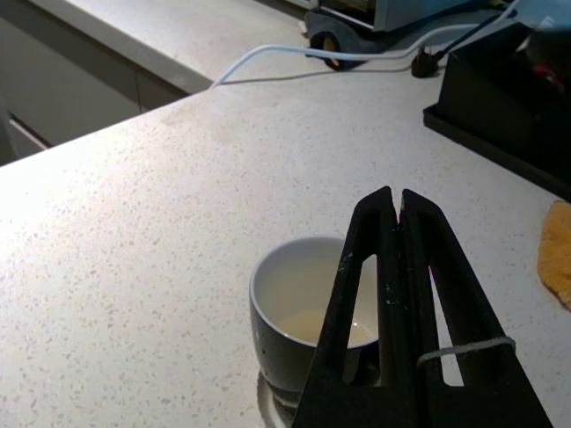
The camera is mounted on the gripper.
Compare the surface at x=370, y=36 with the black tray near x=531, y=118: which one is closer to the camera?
the black tray near x=531, y=118
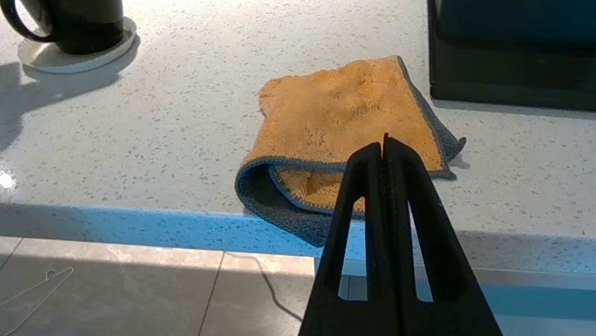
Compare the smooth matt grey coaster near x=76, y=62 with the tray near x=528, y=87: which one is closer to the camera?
the tray
